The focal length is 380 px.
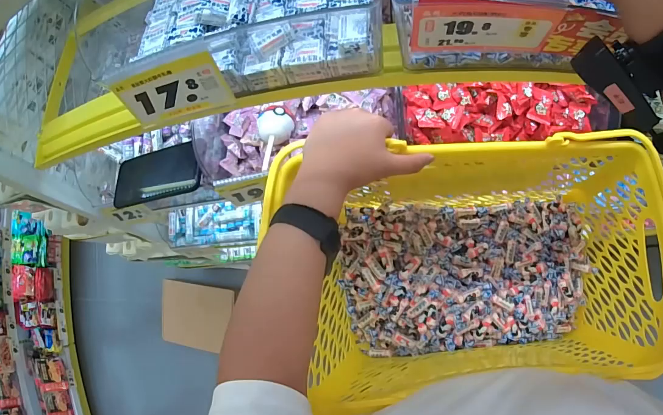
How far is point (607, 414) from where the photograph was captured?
16.5 centimetres

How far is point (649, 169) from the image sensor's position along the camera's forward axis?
1.086 ft

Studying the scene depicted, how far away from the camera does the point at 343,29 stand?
0.260 m

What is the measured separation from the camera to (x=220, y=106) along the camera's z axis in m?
0.296

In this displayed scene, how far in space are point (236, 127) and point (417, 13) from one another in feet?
1.079

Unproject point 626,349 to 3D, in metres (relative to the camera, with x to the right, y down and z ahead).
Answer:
(0.383, 0.190, 0.356)

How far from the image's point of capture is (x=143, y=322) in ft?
4.550

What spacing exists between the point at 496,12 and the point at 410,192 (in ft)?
1.033

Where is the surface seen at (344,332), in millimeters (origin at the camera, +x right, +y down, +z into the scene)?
(15, 191, 558)

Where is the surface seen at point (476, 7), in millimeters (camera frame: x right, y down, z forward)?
(81, -127, 197)

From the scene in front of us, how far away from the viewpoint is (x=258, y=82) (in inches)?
12.09

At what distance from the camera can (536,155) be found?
0.380 metres

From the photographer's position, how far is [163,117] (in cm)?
30.1

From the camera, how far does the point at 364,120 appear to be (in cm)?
37.9
